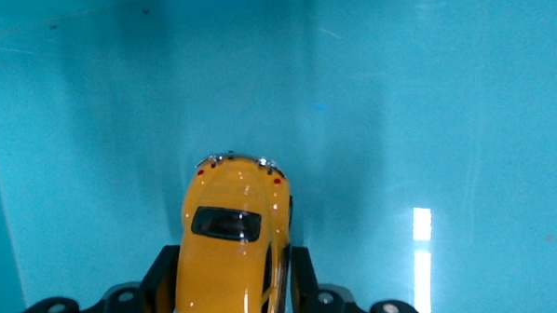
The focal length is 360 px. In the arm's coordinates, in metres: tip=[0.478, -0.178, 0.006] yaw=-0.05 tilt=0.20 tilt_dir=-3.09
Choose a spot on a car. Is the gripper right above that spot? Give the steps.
Car: pixel (233, 237)
Spot straight below the gripper: (237, 266)
Error right in the picture ≈ 0.005 m
Error up in the picture ≈ 0.023 m
Picture right, in the arm's axes = (cos(yaw), sin(yaw)) = (cos(-0.05), sin(-0.05)) = (0.999, -0.050)
Picture up, in the arm's axes = (-sin(yaw), cos(yaw)) = (0.050, 0.999)
Move = error right × picture right + error up × picture up = 0.005 × (0.999, -0.050) + 0.023 × (0.050, 0.999) = (0.006, 0.023) m
New position = tip + move = (0.478, -0.178) + (0.006, 0.023) = (0.484, -0.155) m
Distance to move = √(0.006² + 0.023²) = 0.024 m
Lined up (within 0.02 m)? 0.024 ≥ 0.02, so no
